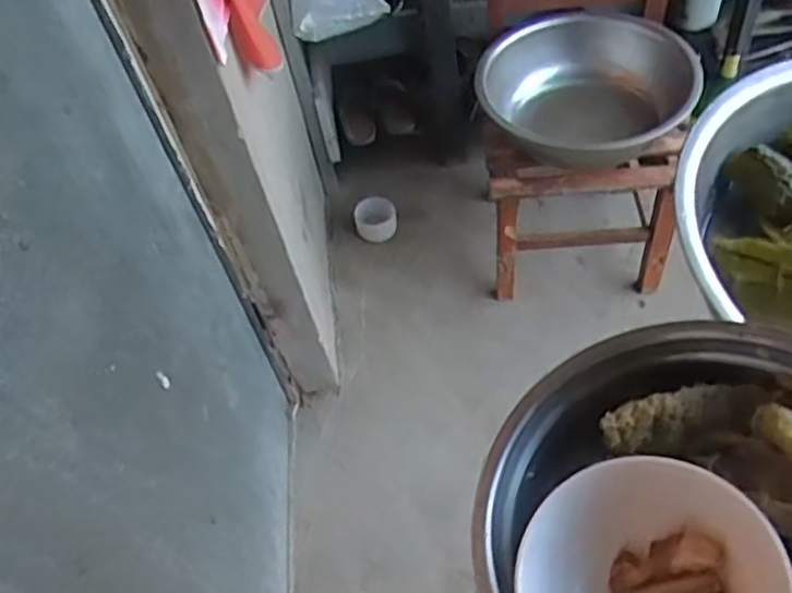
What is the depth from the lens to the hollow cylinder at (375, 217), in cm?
173.3
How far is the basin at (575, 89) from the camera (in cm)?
135.8
